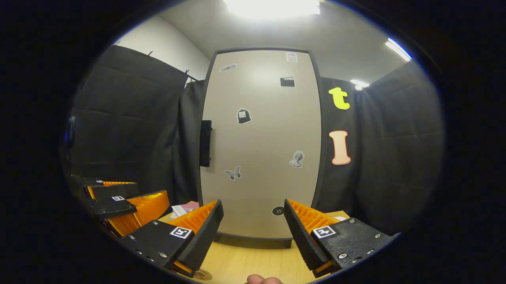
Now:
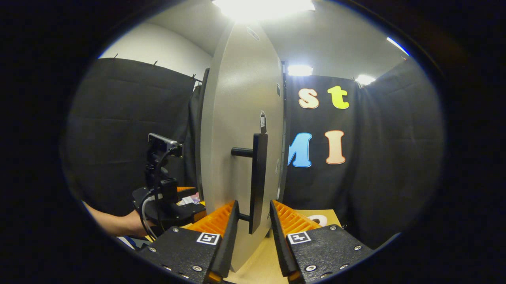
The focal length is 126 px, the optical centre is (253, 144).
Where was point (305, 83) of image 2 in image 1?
hidden
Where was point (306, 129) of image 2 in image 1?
hidden
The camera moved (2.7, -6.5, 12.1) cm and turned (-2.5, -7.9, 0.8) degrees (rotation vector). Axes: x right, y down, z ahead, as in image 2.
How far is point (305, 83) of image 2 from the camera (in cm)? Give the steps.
In image 1: hidden, so can't triangulate
Depth ≈ 108.7 cm
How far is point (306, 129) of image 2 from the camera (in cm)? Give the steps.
In image 1: hidden, so can't triangulate
Depth ≈ 97.4 cm
